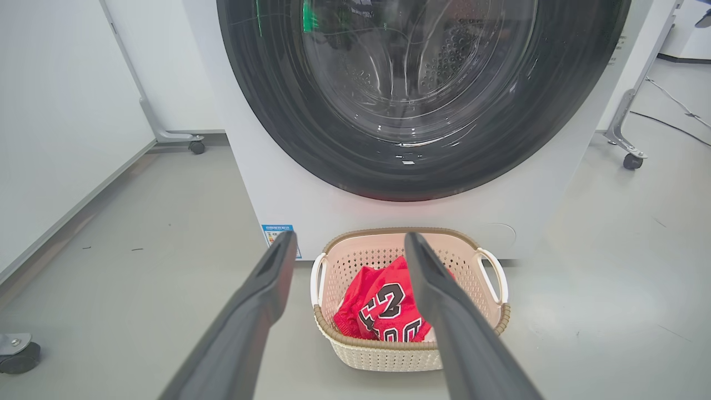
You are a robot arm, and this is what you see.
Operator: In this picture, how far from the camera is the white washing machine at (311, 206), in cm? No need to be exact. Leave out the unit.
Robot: 56
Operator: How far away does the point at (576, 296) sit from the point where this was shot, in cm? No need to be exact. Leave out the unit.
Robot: 57
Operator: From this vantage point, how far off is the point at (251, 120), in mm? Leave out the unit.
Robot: 455
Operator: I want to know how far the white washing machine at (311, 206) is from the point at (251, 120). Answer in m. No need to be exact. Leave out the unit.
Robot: 0.19
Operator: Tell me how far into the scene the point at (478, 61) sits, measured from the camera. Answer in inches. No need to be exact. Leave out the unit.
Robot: 15
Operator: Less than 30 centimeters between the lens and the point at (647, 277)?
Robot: No
